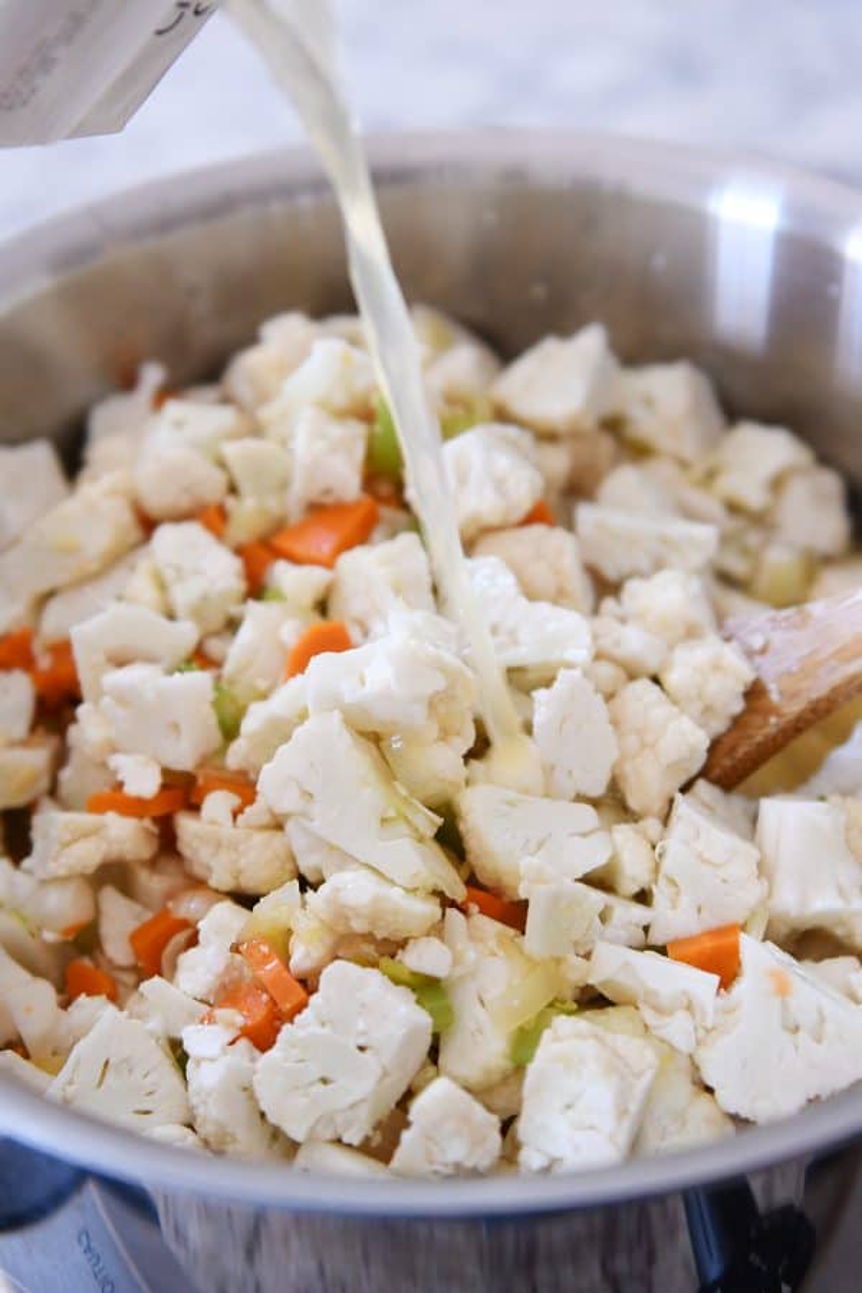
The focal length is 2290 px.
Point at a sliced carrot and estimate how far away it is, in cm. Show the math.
Position in the image: (328, 532)
Endpoints: (277, 553), (379, 510)
Span in the image = √((379 - 277)² + (553 - 510)²) = 111 px
True span ≈ 2.5 cm
Distance = focal length × true span / span in the image = 2290 × 2.5 / 111 = 51.6 cm
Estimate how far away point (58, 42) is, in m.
0.393
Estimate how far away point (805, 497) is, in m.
0.554
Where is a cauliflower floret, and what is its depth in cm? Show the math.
Position in the image: (371, 800)
Endpoints: (285, 744), (463, 895)
Span in the image = √((463 - 285)² + (895 - 744)²) = 233 px
True span ≈ 4.5 cm
Distance = focal length × true span / span in the image = 2290 × 4.5 / 233 = 44.2 cm
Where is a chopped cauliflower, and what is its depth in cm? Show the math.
Position in the image: (344, 1058)
Endpoints: (283, 1129), (401, 987)
Span in the image = √((401 - 283)² + (1129 - 987)²) = 185 px
True span ≈ 3.3 cm
Distance = focal length × true span / span in the image = 2290 × 3.3 / 185 = 40.8 cm
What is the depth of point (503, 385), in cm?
55.8
